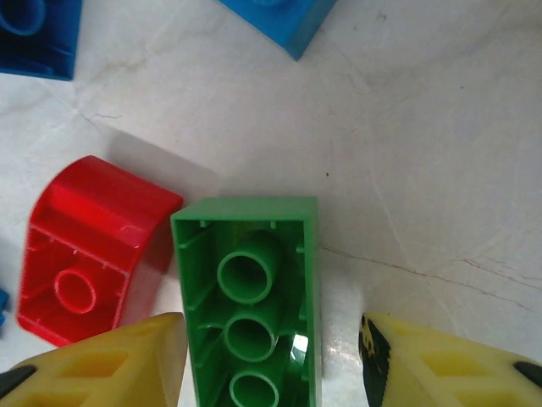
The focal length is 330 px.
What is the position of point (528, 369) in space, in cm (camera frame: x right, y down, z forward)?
(4.8, 3.0, 6.1)

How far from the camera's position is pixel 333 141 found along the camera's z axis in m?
0.085

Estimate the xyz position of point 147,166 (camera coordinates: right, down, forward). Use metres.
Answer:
(-0.036, -0.011, 0.100)

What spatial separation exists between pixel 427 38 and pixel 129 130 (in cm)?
8.2

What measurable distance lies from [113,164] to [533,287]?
121 millimetres

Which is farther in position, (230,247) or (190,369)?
(190,369)

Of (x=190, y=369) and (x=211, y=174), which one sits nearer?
(x=211, y=174)

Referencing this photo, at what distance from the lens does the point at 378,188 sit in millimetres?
86

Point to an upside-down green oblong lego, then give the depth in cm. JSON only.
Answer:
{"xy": [250, 297], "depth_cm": 8.0}

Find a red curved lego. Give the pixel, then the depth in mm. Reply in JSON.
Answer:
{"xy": [84, 245], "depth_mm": 84}

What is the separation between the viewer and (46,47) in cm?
8.9

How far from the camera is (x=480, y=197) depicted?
0.264ft

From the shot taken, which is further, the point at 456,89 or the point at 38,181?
the point at 38,181

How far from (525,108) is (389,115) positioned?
29mm

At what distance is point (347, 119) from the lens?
0.083 metres

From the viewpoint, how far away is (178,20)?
8.7 cm

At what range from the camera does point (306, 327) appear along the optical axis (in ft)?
0.261

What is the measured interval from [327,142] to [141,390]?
2.71 inches

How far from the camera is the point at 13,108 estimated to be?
0.348 ft
